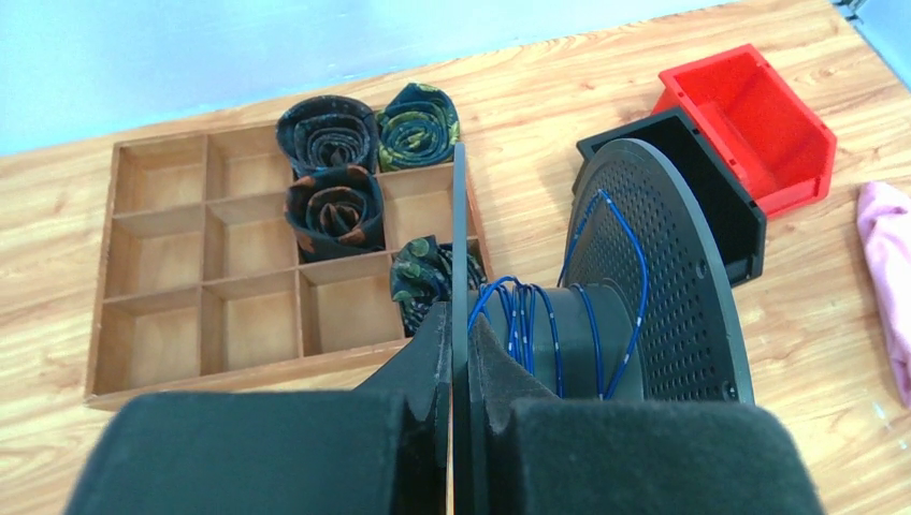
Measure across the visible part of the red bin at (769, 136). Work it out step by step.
Physical size ≈ 19.7 cm
Opposite edges: (686, 64), (827, 192)
Apparent size = √((827 - 686)² + (192 - 64)²) = 190 px
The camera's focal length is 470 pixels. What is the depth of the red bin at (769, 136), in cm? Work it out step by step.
Distance = focal length · physical size / apparent size = 470 · 19.7 / 190 = 48.7 cm
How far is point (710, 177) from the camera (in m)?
0.447
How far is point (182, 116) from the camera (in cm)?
53.8
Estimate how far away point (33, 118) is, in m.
0.489
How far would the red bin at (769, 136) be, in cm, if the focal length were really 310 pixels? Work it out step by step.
Distance = focal length · physical size / apparent size = 310 · 19.7 / 190 = 32.1 cm
